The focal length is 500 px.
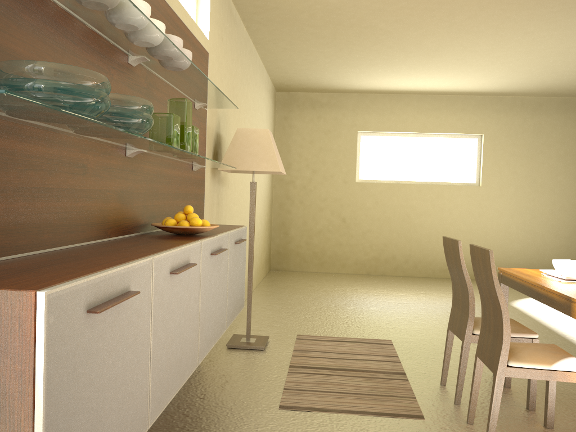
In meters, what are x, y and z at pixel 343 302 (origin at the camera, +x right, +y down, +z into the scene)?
(0.67, 1.04, 6.03)

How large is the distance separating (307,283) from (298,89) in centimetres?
315

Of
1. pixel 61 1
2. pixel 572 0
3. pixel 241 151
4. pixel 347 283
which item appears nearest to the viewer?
pixel 61 1

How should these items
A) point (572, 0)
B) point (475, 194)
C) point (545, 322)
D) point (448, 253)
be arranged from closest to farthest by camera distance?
point (448, 253) < point (572, 0) < point (545, 322) < point (475, 194)

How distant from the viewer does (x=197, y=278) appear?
7.10ft

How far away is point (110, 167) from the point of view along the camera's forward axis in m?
2.05

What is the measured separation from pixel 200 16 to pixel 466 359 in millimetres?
3021

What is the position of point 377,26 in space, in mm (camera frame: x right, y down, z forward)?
(903, -1910, 5019)

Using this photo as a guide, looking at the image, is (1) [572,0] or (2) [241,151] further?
(1) [572,0]

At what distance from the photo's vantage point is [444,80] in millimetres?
7126

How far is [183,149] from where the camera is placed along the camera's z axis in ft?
7.14

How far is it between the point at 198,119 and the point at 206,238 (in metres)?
1.28

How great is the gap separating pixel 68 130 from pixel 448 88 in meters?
7.04

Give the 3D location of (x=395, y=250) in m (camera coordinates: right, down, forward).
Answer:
(1.77, 0.57, 8.25)

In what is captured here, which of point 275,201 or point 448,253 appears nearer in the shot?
point 448,253

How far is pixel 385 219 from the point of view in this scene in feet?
27.1

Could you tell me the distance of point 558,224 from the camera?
8.02 meters

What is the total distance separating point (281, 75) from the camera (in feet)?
23.5

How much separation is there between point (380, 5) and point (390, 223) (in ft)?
14.3

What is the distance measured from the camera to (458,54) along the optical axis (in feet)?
19.3

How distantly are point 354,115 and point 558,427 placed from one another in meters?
6.14

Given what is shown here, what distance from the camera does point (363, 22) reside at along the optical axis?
4.92 m
